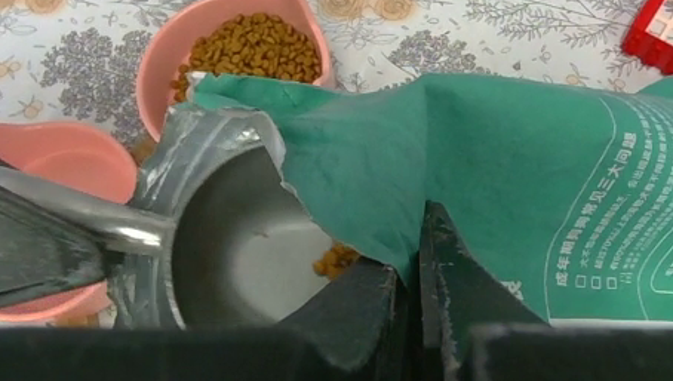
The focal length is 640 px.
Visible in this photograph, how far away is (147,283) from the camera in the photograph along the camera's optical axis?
0.699 ft

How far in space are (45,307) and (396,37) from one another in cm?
29.1

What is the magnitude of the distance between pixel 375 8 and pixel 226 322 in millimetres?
326

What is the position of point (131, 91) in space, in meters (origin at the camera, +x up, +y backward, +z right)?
(0.075, -0.497, -0.151)

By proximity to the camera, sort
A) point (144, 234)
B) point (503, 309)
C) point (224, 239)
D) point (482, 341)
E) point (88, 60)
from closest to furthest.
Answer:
point (482, 341) → point (503, 309) → point (144, 234) → point (224, 239) → point (88, 60)

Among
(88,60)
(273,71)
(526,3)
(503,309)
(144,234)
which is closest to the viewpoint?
(503,309)

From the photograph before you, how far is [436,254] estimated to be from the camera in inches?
4.28

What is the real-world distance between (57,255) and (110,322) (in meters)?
0.263

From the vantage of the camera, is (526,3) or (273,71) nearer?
(273,71)

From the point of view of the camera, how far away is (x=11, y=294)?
0.653 feet

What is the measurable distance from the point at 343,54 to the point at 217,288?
28.8cm

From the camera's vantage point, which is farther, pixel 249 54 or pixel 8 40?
pixel 8 40

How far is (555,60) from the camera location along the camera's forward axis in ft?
1.478

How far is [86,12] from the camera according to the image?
52.4 cm

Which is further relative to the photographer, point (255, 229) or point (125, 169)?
point (125, 169)

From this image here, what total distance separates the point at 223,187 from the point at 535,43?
315 mm

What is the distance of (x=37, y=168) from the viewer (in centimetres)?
45.8

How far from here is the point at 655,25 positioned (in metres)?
0.445

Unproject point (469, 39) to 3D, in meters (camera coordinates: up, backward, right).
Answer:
(0.113, -0.466, 0.100)

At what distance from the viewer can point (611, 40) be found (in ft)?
1.470

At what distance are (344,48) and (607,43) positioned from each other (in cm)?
19.6

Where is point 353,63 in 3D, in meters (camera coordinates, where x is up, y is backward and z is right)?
(0.095, -0.475, 0.014)

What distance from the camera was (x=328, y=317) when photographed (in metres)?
0.085
